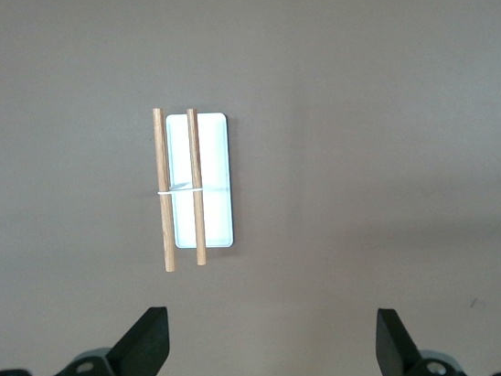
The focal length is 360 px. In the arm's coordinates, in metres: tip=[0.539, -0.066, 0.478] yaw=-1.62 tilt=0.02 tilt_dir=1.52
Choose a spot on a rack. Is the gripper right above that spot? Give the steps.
Rack: pixel (201, 179)
Where the gripper would land: (295, 206)
Error right in the image ≈ -0.152 m
Error up in the image ≈ 0.054 m
Image right, in the arm's axes = (cos(yaw), sin(yaw)) = (cos(-1.62), sin(-1.62)) = (-0.049, -0.999)
Image up, in the arm's axes = (-sin(yaw), cos(yaw)) = (0.999, -0.049)
Move = error right × image right + error up × image up = -0.152 × (-0.049, -0.999) + 0.054 × (0.999, -0.049) = (0.061, 0.149) m
Goal = tip + move = (0.539, -0.066) + (0.061, 0.149) = (0.600, 0.083) m
Length of the move = √(0.061² + 0.149²) = 0.161 m
Lined up (within 0.02 m)? 0.161 ≥ 0.02, so no
